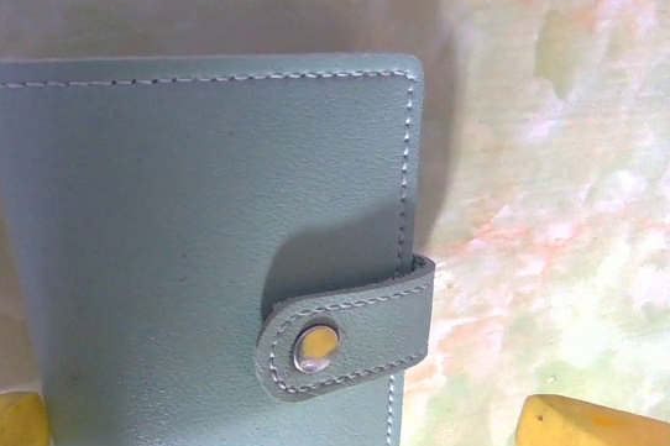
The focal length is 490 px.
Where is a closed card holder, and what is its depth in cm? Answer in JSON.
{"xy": [202, 251], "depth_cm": 8.3}
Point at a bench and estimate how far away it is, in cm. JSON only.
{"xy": [547, 163], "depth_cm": 12.3}
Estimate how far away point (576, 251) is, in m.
0.134
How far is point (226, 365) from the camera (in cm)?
9.1
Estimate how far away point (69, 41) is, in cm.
8.7
